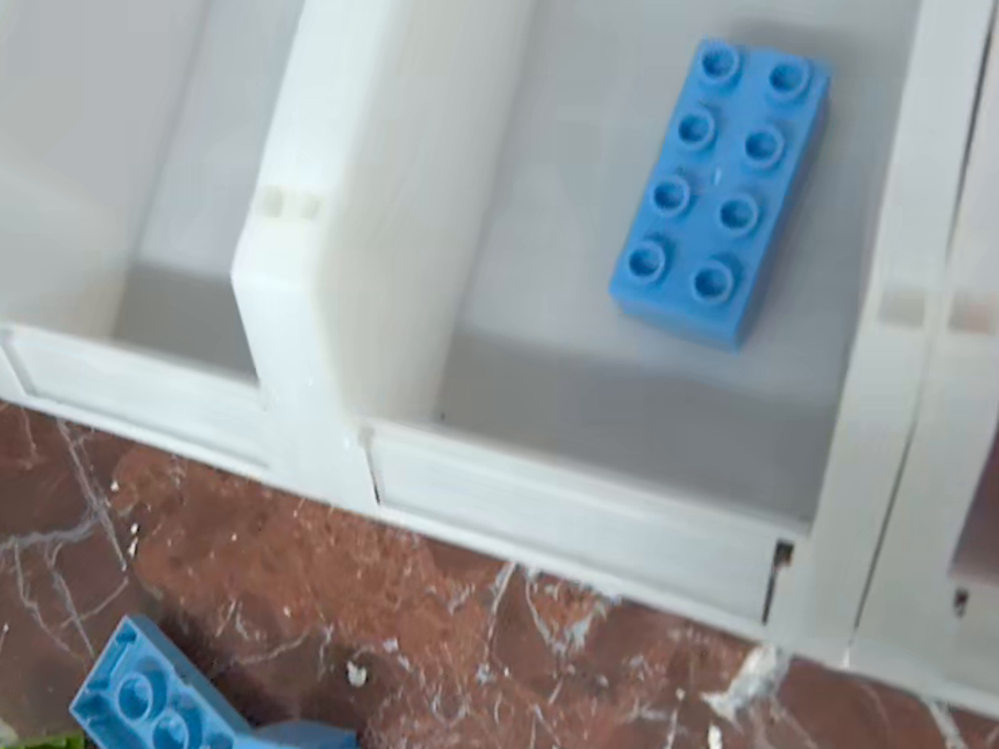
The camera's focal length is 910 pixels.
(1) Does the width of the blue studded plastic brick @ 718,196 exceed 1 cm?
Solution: yep
